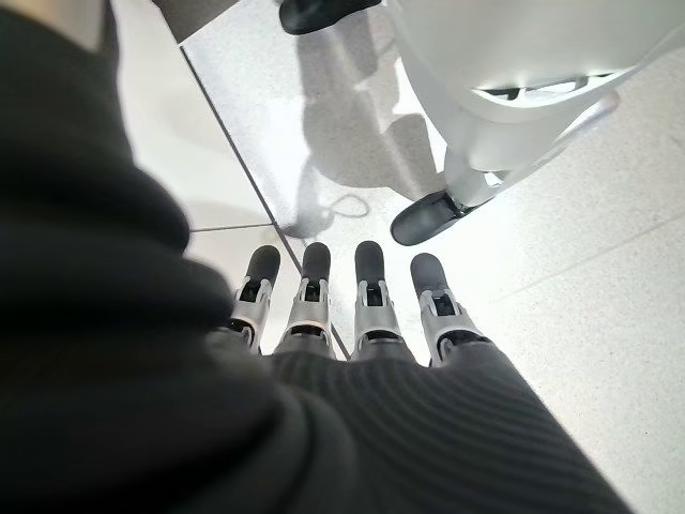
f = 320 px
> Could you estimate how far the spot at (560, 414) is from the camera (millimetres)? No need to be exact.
Somewhere near 523 millimeters.
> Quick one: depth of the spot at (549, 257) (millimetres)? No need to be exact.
The camera is 496 millimeters from the spot at (549, 257).
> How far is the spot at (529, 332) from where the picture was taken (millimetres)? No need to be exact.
Roughly 518 millimeters from the viewpoint.
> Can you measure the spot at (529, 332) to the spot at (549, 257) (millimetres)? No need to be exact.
approx 125 millimeters
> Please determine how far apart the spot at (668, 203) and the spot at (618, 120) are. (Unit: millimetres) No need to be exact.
Somewhere around 142 millimeters.
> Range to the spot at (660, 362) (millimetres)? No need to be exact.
Estimated at 479 millimeters.
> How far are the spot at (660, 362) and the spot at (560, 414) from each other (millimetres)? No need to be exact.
Straight line: 168 millimeters.
